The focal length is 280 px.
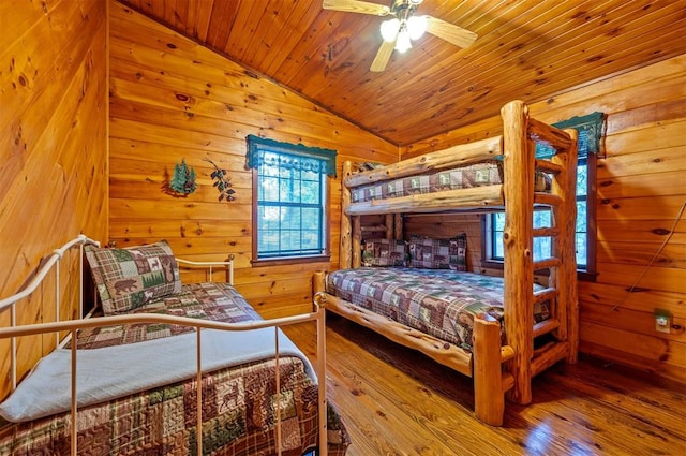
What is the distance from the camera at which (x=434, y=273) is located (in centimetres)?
288

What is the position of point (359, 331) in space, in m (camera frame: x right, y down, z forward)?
(0.17, 1.07, 2.93)

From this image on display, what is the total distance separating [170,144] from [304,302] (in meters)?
2.06

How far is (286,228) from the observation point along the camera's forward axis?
10.4 ft

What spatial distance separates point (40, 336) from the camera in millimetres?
1183

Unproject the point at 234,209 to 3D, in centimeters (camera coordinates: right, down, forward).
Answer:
(-108, -18, 280)

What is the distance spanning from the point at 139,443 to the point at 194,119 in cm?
256

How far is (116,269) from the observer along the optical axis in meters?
1.74

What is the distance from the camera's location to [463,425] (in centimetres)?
154

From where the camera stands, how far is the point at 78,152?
5.28 ft

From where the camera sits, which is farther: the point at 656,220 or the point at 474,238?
the point at 474,238

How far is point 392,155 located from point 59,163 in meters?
3.31

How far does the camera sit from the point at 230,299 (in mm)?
1964

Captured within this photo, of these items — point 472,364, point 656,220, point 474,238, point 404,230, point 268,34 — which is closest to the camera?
point 472,364

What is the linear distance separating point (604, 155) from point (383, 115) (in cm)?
206

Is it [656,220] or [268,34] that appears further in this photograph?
[268,34]

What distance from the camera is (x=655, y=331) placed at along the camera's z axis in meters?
1.98

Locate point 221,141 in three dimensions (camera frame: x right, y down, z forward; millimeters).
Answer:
(-1180, -842, 2725)

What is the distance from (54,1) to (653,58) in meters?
3.52

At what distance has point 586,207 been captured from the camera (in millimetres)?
2281

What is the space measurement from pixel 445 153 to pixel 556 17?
104 cm

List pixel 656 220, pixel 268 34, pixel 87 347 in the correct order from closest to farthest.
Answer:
pixel 87 347 < pixel 656 220 < pixel 268 34

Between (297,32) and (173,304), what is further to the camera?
(297,32)
